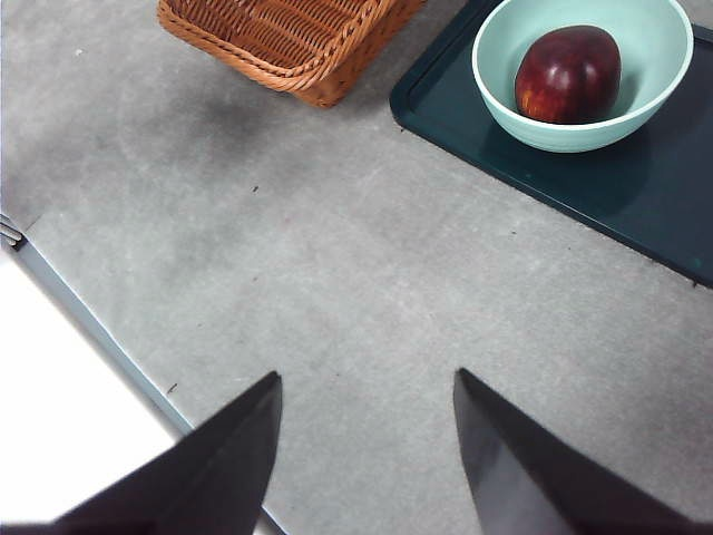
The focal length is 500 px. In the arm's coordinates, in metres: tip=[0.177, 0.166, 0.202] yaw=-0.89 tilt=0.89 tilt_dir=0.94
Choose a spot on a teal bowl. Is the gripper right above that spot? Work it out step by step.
Teal bowl: pixel (490, 50)
Spot straight below the gripper: (463, 467)
Error right in the image ≈ 0.044 m
Error up in the image ≈ 0.247 m
Image right, in the arm's axes = (cos(yaw), sin(yaw)) = (cos(-0.89), sin(-0.89)) = (0.629, -0.777)
Image up, in the arm's axes = (-sin(yaw), cos(yaw)) = (0.777, 0.629)
Move = error right × image right + error up × image up = 0.044 × (0.629, -0.777) + 0.247 × (0.777, 0.629) = (0.220, 0.121) m
Target = tip + move = (0.177, 0.166) + (0.220, 0.121) = (0.397, 0.287) m
Length of the move = √(0.220² + 0.121²) = 0.251 m
Lined up (within 0.02 m)? 0.251 ≥ 0.02, so no
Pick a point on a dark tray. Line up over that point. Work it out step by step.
Dark tray: pixel (535, 180)
Spot straight below the gripper: (463, 467)
Error right in the image ≈ 0.062 m
Error up in the image ≈ 0.174 m
Image right, in the arm's axes = (cos(yaw), sin(yaw)) = (cos(-0.89), sin(-0.89)) = (0.629, -0.777)
Image up, in the arm's axes = (-sin(yaw), cos(yaw)) = (0.777, 0.629)
Move = error right × image right + error up × image up = 0.062 × (0.629, -0.777) + 0.174 × (0.777, 0.629) = (0.174, 0.061) m
Target = tip + move = (0.177, 0.166) + (0.174, 0.061) = (0.351, 0.227) m
Length of the move = √(0.174² + 0.061²) = 0.184 m
Lined up to begin with (within 0.02 m)? 0.184 ≥ 0.02, so no
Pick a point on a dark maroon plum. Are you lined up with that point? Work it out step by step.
Dark maroon plum: pixel (568, 75)
Spot straight below the gripper: (463, 467)
Error right in the image ≈ 0.086 m
Error up in the image ≈ 0.207 m
Image right, in the arm's axes = (cos(yaw), sin(yaw)) = (cos(-0.89), sin(-0.89)) = (0.629, -0.777)
Image up, in the arm's axes = (-sin(yaw), cos(yaw)) = (0.777, 0.629)
Move = error right × image right + error up × image up = 0.086 × (0.629, -0.777) + 0.207 × (0.777, 0.629) = (0.215, 0.063) m
Target = tip + move = (0.177, 0.166) + (0.215, 0.063) = (0.392, 0.229) m
Length of the move = √(0.215² + 0.063²) = 0.224 m
Lined up (within 0.02 m)? 0.224 ≥ 0.02, so no
